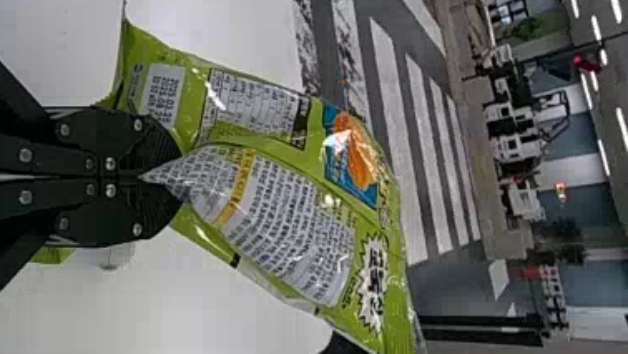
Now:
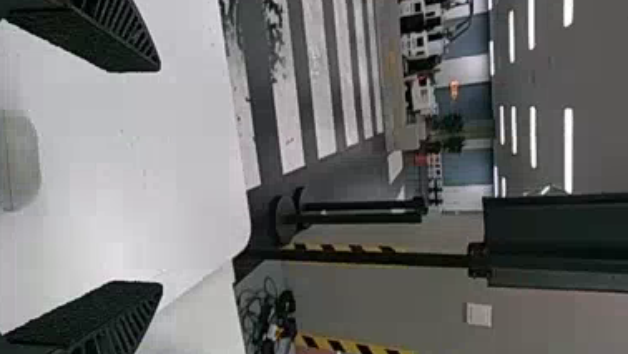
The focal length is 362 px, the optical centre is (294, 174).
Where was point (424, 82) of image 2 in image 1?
[523, 185]
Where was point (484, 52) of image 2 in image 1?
[593, 151]
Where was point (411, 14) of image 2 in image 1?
[498, 118]
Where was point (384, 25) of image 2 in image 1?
[470, 129]
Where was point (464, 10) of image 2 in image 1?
[559, 111]
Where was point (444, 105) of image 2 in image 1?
[552, 209]
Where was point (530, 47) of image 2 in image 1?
out of view
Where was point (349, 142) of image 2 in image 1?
[442, 248]
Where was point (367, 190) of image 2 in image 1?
[468, 304]
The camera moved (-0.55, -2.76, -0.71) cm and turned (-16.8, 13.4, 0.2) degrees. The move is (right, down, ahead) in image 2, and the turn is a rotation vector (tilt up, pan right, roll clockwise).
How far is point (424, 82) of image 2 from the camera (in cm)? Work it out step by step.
Match in image 1: (523, 185)
Lens distortion: small
Corrected for the turn = (523, 185) rotated by (16.8, -13.4, -0.2) degrees = (423, 80)
Shift in y = 80 - 82 = -2 px, too small to triangulate
Estimated depth ~ 868.7 cm
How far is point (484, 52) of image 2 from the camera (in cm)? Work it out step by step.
Match in image 1: (593, 151)
Lens distortion: small
Corrected for the turn = (593, 151) rotated by (16.8, -13.4, -0.2) degrees = (484, 50)
Shift in y = 50 - 52 = -2 px, too small to triangulate
Estimated depth ~ 1277.9 cm
